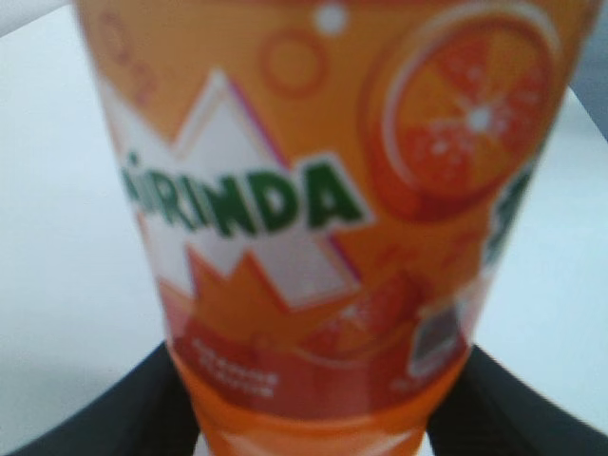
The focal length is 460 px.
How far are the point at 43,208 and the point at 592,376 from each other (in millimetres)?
269

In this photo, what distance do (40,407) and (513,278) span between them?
0.684 ft

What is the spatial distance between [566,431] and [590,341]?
16.0cm

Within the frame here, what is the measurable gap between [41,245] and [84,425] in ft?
0.595

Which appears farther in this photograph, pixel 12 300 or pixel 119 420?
pixel 12 300

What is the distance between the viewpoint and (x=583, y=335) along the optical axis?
8.12 inches

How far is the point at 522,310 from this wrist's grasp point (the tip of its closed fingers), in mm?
133

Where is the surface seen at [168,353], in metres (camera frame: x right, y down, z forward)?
(-0.029, 0.029, 0.097)

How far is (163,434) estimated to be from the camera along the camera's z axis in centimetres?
8.7

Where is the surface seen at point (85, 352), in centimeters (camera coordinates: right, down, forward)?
(-9.0, 5.6, 19.1)

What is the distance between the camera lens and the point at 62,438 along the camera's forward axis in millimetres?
70

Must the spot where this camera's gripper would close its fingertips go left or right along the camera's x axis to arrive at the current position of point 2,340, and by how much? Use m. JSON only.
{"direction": "left", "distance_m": 0.126}

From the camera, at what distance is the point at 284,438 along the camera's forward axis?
0.255 ft

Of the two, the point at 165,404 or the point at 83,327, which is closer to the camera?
the point at 165,404

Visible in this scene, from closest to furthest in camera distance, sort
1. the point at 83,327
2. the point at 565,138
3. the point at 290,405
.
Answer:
the point at 290,405 < the point at 83,327 < the point at 565,138

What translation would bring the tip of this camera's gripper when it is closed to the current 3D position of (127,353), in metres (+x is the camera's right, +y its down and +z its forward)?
(-0.076, 0.025, 0.073)

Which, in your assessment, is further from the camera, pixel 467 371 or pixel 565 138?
pixel 565 138

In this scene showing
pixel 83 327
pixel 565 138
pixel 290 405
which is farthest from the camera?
pixel 565 138

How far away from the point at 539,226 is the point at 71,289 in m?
0.237

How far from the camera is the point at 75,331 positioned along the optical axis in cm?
19.8

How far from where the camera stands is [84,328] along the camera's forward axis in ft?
0.654

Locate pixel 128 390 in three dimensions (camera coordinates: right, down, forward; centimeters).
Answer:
(-3.2, 3.1, 8.4)

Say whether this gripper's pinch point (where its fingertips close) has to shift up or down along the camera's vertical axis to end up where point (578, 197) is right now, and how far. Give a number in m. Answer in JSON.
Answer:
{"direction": "up", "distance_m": 0.043}

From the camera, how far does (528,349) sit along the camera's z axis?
198 millimetres

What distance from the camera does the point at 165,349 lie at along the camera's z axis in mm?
99

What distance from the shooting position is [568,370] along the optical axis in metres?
0.193
